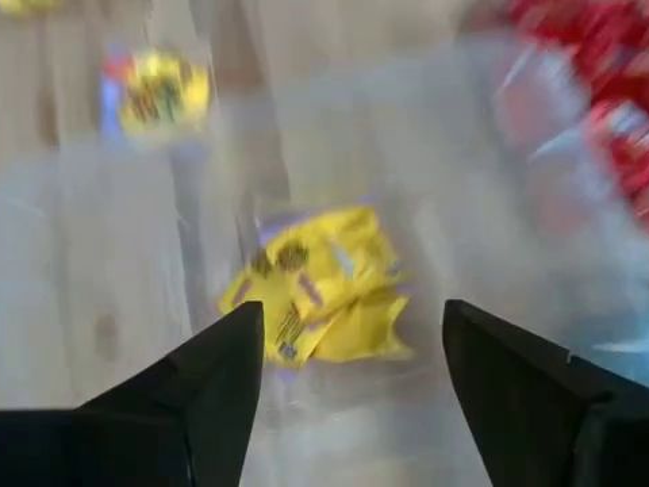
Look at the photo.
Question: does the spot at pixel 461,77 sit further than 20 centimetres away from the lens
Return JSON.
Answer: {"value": true}

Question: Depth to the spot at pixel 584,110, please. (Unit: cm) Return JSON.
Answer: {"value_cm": 29.4}

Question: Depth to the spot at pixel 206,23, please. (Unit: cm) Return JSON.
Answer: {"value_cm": 35.5}

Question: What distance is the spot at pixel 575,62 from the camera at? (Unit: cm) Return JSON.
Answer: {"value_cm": 29.9}

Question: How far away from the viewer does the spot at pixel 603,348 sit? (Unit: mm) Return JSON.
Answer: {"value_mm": 303}

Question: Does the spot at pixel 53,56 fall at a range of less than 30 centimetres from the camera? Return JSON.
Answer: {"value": false}

